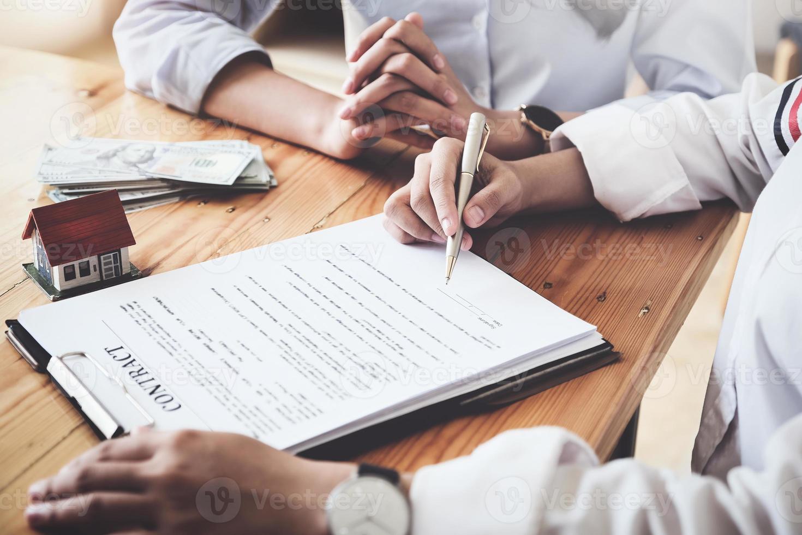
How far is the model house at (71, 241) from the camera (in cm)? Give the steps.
Endpoints: (33, 263), (134, 237)
Actual size ≈ 10.5 cm
Apparent size = √((134 − 33)² + (263 − 237)²) = 104 px
Focal length ≈ 630 px
Distance from the camera = focal length × actual size / apparent size = 630 × 10.5 / 104 = 63.6 cm
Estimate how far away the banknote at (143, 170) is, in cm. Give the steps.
Endpoints: (38, 175), (275, 178)
Actual size ≈ 31.5 cm
Apparent size = √((275 − 38)² + (178 − 175)²) = 237 px
Distance from the camera = focal length × actual size / apparent size = 630 × 31.5 / 237 = 83.7 cm
